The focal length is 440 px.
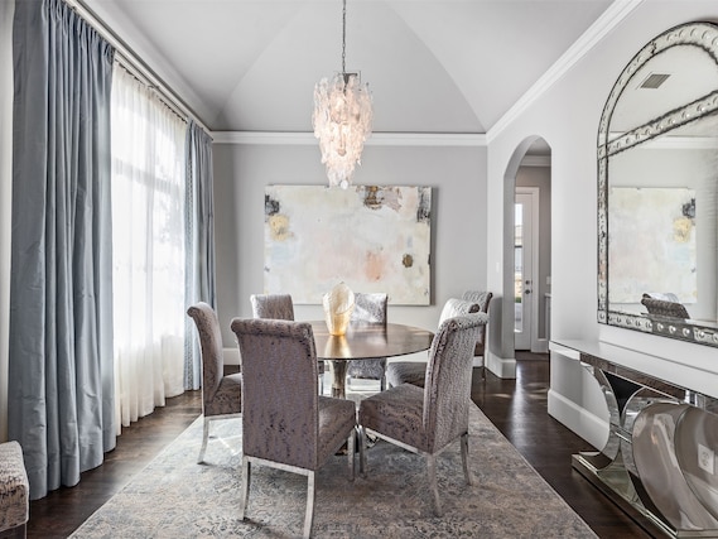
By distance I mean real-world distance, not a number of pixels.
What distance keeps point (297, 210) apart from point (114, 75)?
7.95ft

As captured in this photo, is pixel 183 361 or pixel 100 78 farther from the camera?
pixel 183 361

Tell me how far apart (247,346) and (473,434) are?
1939mm

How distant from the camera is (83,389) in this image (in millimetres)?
2443

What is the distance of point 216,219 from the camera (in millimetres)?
5205

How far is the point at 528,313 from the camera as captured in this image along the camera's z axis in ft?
20.8

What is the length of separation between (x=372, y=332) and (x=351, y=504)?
1169 mm

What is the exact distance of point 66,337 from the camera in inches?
89.9

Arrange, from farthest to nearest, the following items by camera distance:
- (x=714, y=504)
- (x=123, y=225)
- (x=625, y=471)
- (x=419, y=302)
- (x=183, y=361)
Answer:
(x=419, y=302) → (x=183, y=361) → (x=123, y=225) → (x=625, y=471) → (x=714, y=504)

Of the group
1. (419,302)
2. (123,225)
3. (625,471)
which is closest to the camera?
(625,471)

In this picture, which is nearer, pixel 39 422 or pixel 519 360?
pixel 39 422

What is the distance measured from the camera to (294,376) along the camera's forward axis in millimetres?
1893

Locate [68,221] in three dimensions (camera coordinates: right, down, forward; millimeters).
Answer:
(-1574, -260, 2347)

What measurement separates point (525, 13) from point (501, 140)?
1749 mm

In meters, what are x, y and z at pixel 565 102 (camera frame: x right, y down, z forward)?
(1.62, -1.30, 3.43)

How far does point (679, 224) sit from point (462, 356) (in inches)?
50.8

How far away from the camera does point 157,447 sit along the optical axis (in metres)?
2.85

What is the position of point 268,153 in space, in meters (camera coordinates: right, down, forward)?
(-1.09, -1.40, 5.23)

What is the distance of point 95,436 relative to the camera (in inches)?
98.7

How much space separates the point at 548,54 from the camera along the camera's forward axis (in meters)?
3.45

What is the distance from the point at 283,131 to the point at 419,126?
1621 mm

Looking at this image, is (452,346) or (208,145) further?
(208,145)

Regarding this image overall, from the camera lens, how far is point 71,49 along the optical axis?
242 cm
